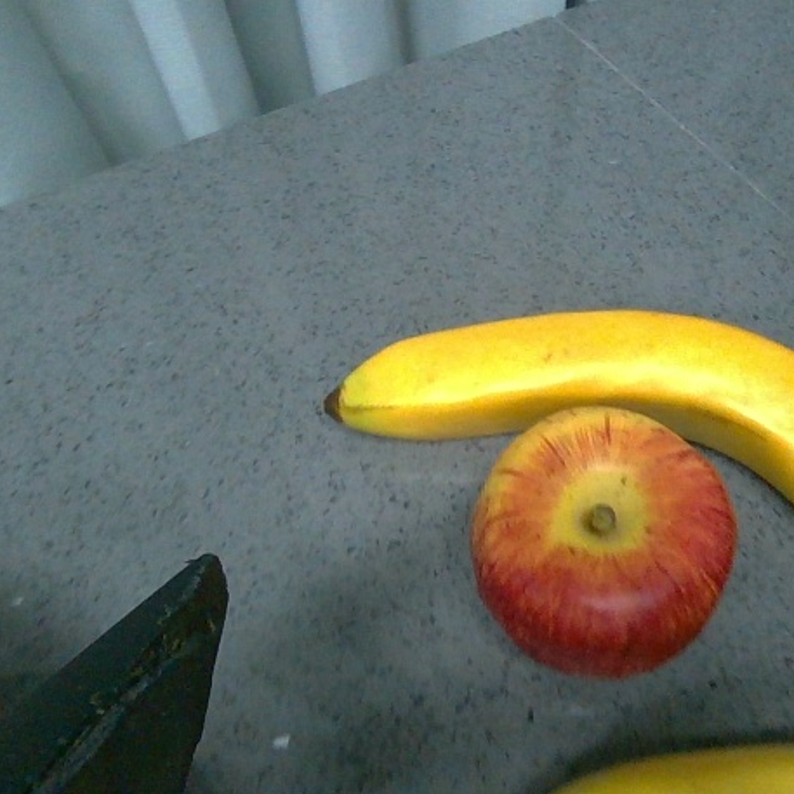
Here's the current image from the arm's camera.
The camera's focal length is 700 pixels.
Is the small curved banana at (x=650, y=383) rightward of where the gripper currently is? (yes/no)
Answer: Yes.
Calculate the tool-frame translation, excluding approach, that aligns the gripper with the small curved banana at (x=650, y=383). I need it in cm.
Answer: Aligning the claw with the small curved banana at (x=650, y=383) in the gripper's own frame takes 5.7 cm right and 2.9 cm down.
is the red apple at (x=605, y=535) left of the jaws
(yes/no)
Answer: No.
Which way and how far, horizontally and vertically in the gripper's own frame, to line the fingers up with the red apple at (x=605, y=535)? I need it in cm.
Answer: To center the red apple at (x=605, y=535) on the tool axis, the gripper moves 3.0 cm right and 3.6 cm down.
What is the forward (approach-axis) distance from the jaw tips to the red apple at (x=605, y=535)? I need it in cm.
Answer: The axial distance from the jaws to the red apple at (x=605, y=535) is 5.0 cm.
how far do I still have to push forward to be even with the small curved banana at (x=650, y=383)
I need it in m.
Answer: The along-axis distance from the fingertips to the small curved banana at (x=650, y=383) works out to 0.117 m.
